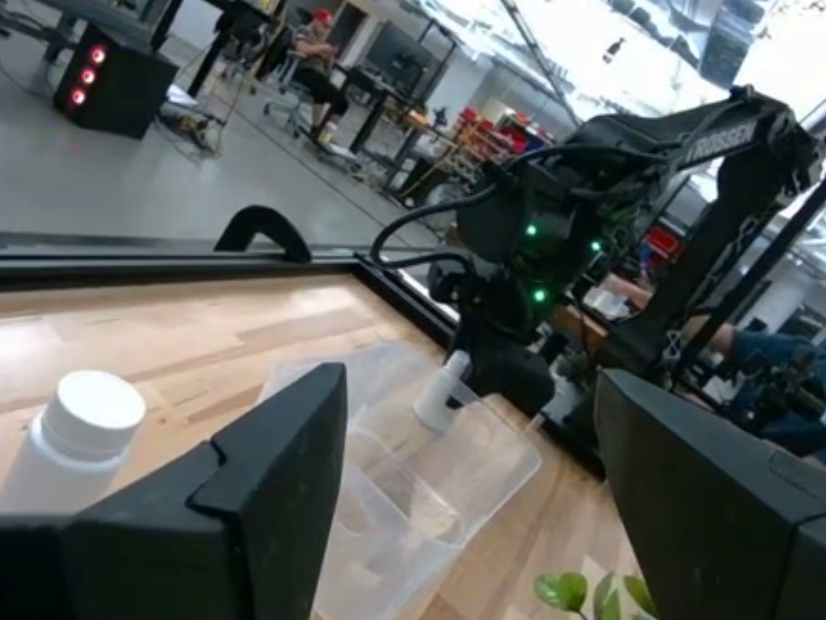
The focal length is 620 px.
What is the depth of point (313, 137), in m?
4.631
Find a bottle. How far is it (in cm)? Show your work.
Location: (72, 455)
Opposite edges: (29, 430), (116, 470)
Size in the image = √((116 − 29)² + (470 − 430)²) = 96 px
True size ≈ 3.7 cm
Distance from the camera = focal length × true size ÷ size in the image = 620 × 3.7 ÷ 96 = 23.9 cm
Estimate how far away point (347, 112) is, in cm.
470.3
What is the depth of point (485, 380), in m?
0.476
